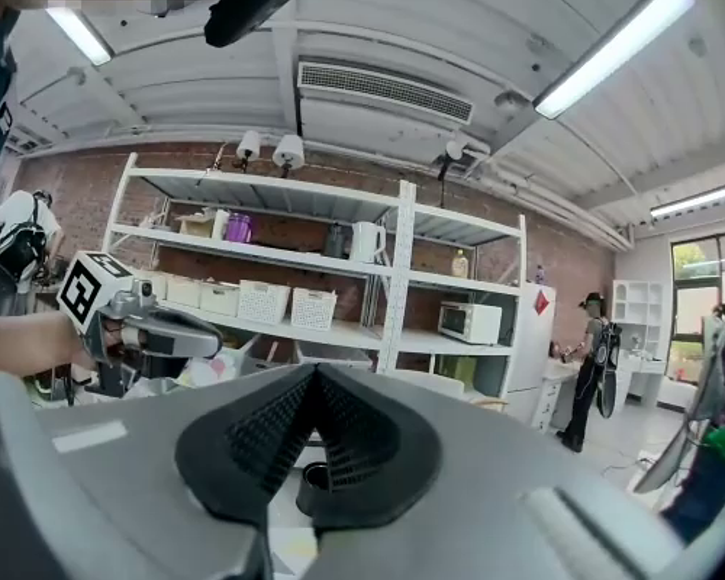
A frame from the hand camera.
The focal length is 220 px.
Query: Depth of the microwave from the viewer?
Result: ~1.48 m
